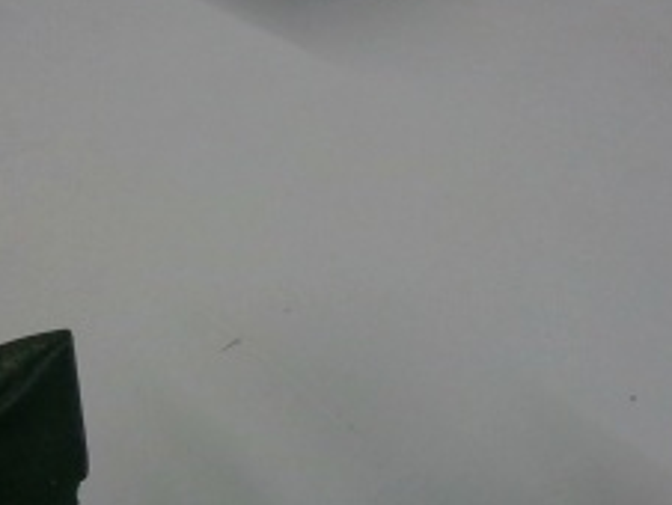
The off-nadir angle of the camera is 45°.
